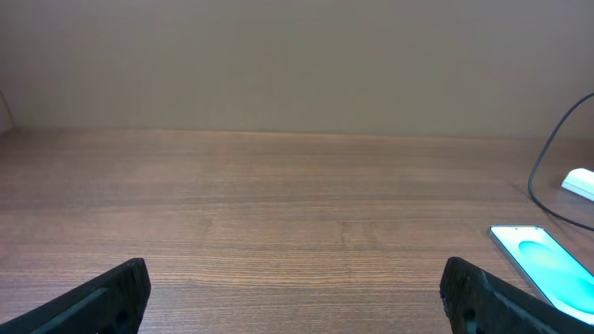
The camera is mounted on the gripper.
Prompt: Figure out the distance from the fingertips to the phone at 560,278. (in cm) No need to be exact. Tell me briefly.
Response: 36cm, roughly.

